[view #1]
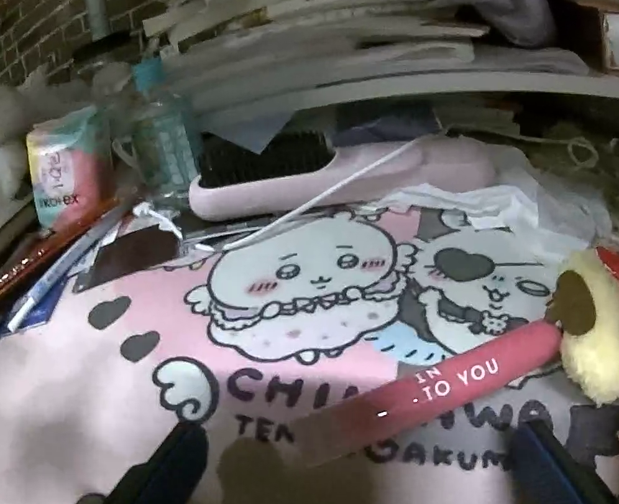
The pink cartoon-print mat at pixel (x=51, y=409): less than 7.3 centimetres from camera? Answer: nope
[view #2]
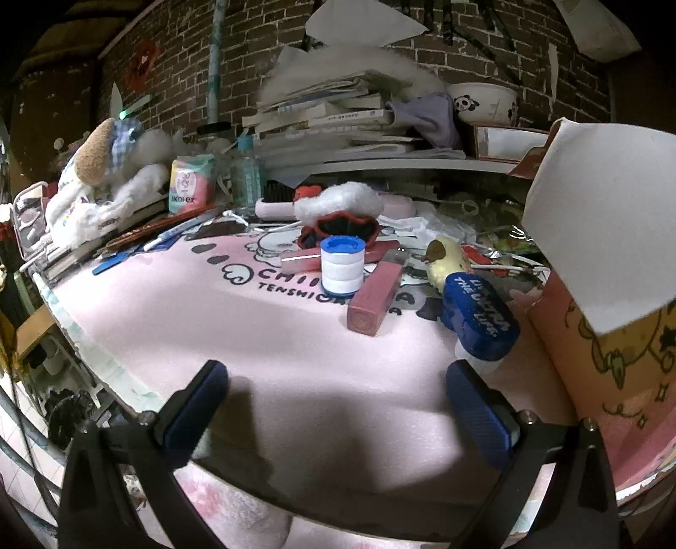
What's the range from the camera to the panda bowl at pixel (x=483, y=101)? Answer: around 24 centimetres
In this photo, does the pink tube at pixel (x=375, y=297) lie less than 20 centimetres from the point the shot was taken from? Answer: yep
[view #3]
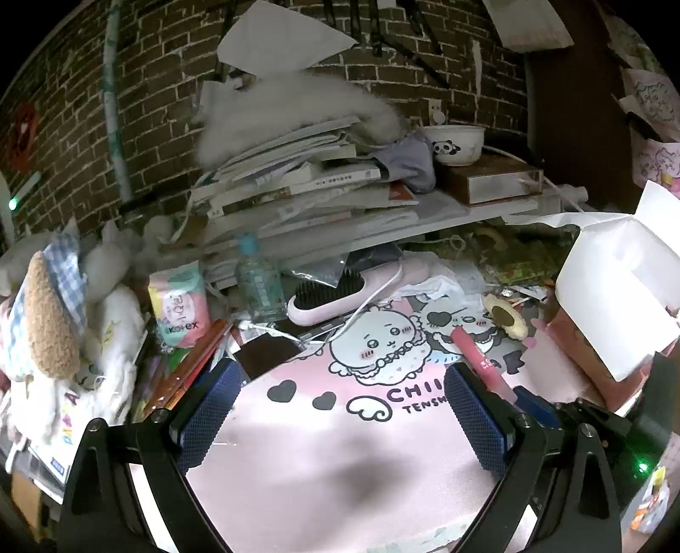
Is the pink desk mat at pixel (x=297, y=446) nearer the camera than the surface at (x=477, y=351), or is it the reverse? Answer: the pink desk mat at pixel (x=297, y=446)
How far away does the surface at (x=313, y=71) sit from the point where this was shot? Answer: around 45 centimetres
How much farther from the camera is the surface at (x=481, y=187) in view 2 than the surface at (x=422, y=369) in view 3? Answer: 9 centimetres
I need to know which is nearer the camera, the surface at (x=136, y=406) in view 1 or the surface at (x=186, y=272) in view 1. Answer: the surface at (x=136, y=406) in view 1
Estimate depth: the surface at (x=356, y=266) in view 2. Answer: around 16 centimetres
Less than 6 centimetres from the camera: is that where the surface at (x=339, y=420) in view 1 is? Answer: nope
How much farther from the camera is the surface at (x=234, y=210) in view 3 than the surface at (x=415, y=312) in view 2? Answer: 19 centimetres
